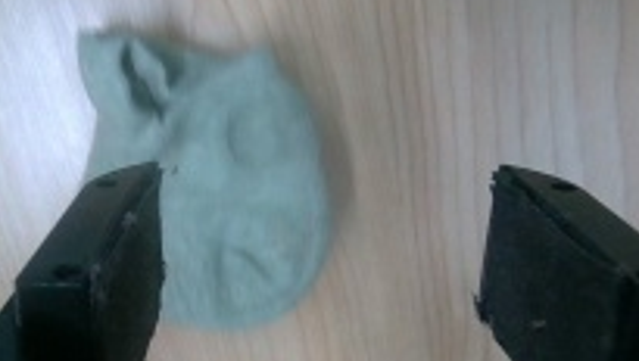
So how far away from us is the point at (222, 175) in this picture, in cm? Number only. 18.2
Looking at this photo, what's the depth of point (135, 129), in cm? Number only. 17.2
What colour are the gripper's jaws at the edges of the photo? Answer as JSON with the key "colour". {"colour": "black"}
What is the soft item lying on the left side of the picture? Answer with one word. Cloth
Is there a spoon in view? No, there's no spoon.
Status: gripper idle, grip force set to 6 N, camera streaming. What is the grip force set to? 6 N
